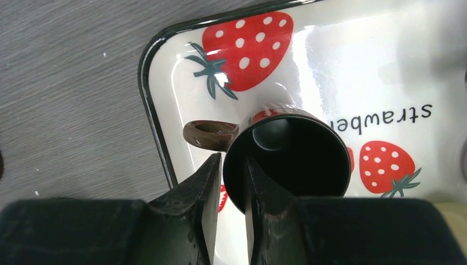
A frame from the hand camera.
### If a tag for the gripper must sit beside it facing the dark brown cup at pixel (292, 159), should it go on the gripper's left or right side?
Right.

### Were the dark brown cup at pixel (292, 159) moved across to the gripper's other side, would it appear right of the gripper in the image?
No.

